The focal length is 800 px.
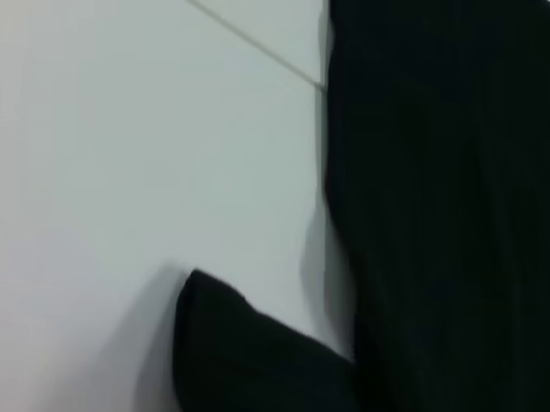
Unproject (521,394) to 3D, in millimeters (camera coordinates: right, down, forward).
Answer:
(104, 80, 359)

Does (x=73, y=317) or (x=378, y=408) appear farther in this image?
(x=378, y=408)

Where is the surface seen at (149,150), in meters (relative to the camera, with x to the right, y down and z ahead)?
(-0.045, -0.020, 0.285)

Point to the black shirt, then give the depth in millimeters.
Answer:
[484,180], 433 millimeters

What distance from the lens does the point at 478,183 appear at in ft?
1.404

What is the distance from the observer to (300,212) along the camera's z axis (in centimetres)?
32.5

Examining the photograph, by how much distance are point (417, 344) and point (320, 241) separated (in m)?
0.054

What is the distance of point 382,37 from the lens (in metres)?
0.437

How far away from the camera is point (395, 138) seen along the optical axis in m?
0.396

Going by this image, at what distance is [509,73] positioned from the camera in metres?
0.528

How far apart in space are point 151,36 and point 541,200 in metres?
0.255

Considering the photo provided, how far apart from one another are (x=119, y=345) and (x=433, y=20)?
328 millimetres

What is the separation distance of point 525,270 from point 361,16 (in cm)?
15.7

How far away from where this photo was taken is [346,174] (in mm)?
356

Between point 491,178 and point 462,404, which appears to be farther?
point 491,178

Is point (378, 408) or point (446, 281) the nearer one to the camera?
point (378, 408)

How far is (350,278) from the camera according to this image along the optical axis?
32.5cm

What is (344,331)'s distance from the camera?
12.06 inches
